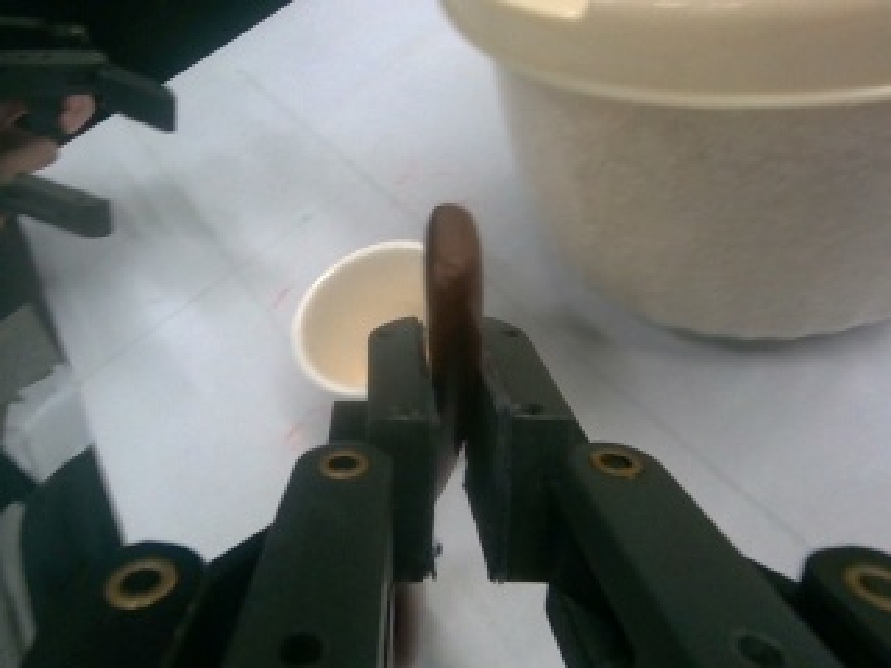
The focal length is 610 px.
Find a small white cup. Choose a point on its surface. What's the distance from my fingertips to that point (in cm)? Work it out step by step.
Where the fingertips would meet: pixel (436, 368), depth ≈ 11.2 cm
Small white cup: pixel (366, 293), depth ≈ 22.8 cm
Forward = object depth - fingertip depth = 22.8 - 11.2 = 11.6 cm
Right of the fingertips ≈ -1.7 cm
Down from the fingertips ≈ -2.1 cm
Total distance = √(forward² + right² + down²) = √(11.6² + (-1.7)² + (-2.1)²) = 11.9 cm
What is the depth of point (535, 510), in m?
0.08
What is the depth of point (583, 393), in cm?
23.7
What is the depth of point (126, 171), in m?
0.43
